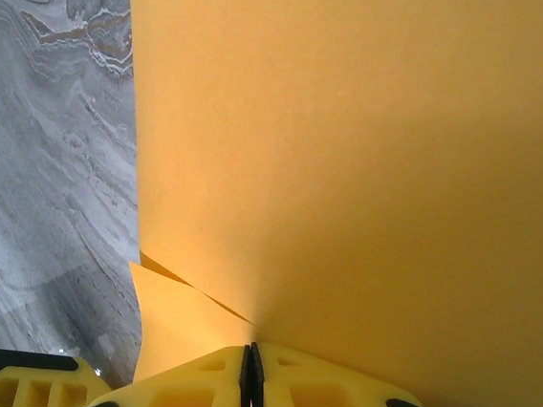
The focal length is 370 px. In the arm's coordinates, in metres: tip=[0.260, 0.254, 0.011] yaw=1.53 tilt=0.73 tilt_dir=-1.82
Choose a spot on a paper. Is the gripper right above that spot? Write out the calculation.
Paper: pixel (347, 147)
Spot straight below the gripper: (257, 359)
Offset right in the picture: about 0.022 m
Offset up in the picture: about 0.054 m
Picture right, in the arm's axes = (cos(yaw), sin(yaw)) = (cos(1.53), sin(1.53)) = (0.041, 0.999)
Picture up, in the arm's axes = (-sin(yaw), cos(yaw)) = (-0.999, 0.041)
Move = offset right * picture right + offset up * picture up = 0.022 * (0.041, 0.999) + 0.054 * (-0.999, 0.041) = (-0.053, 0.024) m
New position = tip + move = (0.260, 0.254) + (-0.053, 0.024) = (0.207, 0.278) m
Distance to move = sqrt((-0.053)^2 + 0.024^2) = 0.058 m
Lined up (within 0.02 m)? 0.058 >= 0.02, so no
